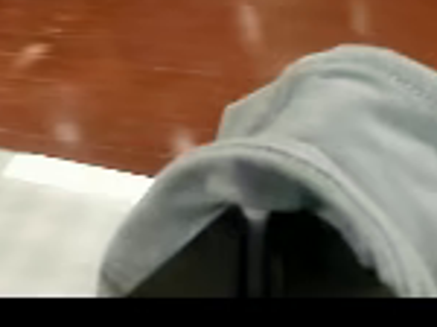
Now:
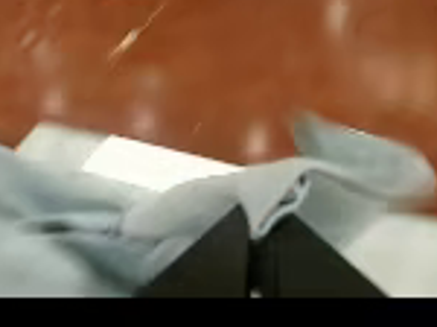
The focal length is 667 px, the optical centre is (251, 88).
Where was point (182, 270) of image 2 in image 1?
on the gripper
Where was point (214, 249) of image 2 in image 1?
on the gripper
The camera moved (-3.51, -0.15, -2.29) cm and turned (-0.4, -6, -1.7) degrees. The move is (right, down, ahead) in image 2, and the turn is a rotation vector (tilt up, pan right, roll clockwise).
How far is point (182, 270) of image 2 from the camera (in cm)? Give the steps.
Same point in image 1: it moves with the camera, so can't triangulate
Estimated depth ~ 14.2 cm
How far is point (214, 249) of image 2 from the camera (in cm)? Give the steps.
Same point in image 1: it moves with the camera, so can't triangulate
Estimated depth ~ 15.4 cm
